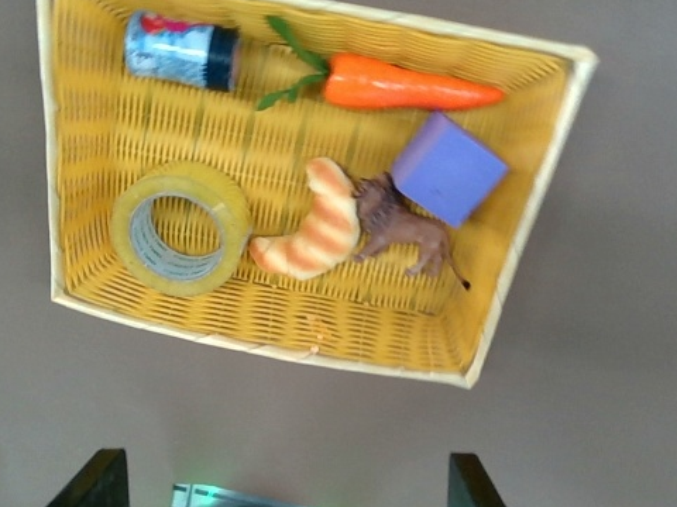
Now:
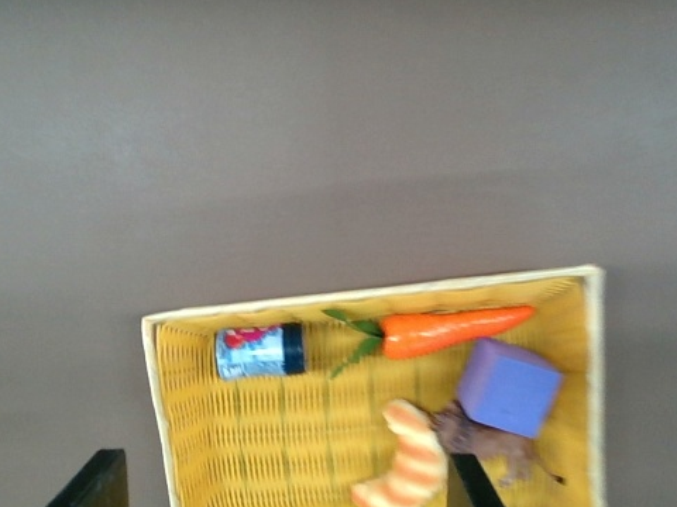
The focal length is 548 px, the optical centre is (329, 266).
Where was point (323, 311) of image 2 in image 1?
[267, 19]
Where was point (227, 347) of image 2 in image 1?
[142, 30]
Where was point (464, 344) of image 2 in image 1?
[416, 113]
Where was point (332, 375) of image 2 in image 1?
[260, 105]
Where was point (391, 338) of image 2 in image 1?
[337, 77]
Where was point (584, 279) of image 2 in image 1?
[573, 65]
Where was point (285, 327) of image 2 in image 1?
[217, 28]
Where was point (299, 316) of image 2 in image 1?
[238, 19]
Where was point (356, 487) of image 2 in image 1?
[257, 240]
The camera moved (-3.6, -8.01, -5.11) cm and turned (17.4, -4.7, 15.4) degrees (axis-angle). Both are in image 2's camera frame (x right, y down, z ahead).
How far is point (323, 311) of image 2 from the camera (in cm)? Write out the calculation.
Match in image 1: (267, 19)
Lens distortion: small
Corrected for the turn = (267, 19) rotated by (-17.4, 4.7, -15.4) degrees = (278, 216)
Shift in y = 216 - 311 = -95 px
Pixels from centre = 216 - 266 = -50 px
Depth = (focal length * move down - pixels from centre * move ahead) / shift = (548 * (-8.01) - (-50) * (-5.11)) / (-95) = (-4389.48 - 255.5) / (-95) = -4644.98 / (-95) = 48.9 cm
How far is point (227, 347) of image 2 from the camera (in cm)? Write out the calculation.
Match in image 1: (142, 30)
Lens distortion: small
Corrected for the turn = (142, 30) rotated by (-17.4, 4.7, -15.4) degrees = (171, 257)
Shift in y = 257 - 347 = -90 px
Pixels from centre = 257 - 266 = -9 px
Depth = (focal length * move down - pixels from centre * move ahead) / shift = (548 * (-8.01) - (-9) * (-5.11)) / (-90) = (-4389.48 - 45.99) / (-90) = -4435.47 / (-90) = 49.3 cm
